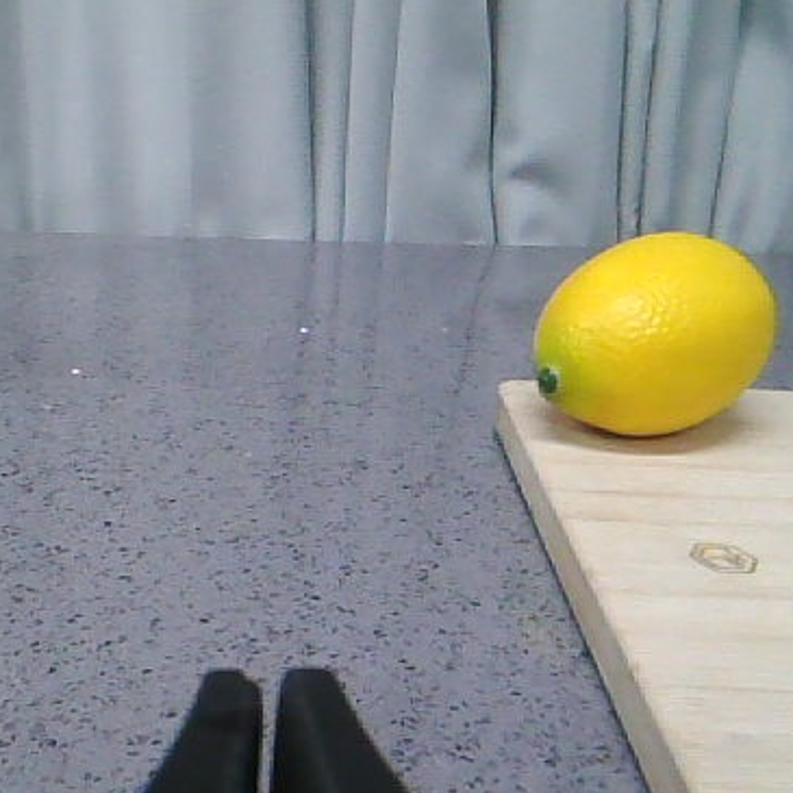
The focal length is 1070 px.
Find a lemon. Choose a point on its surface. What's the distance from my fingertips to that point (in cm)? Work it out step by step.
Where the fingertips would meet: pixel (267, 745), depth ≈ 11.6 cm
Lemon: pixel (657, 333), depth ≈ 34.4 cm
Ahead = object depth − fingertip depth = 34.4 − 11.6 = 22.8 cm
Right of the fingertips ≈ 12.4 cm
Down from the fingertips ≈ -6.7 cm
Total distance = √(ahead² + right² + down²) = √(22.8² + 12.4² + (-6.7)²) = 26.8 cm
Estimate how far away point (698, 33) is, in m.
0.681
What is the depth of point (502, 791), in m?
0.239
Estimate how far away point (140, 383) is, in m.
0.470
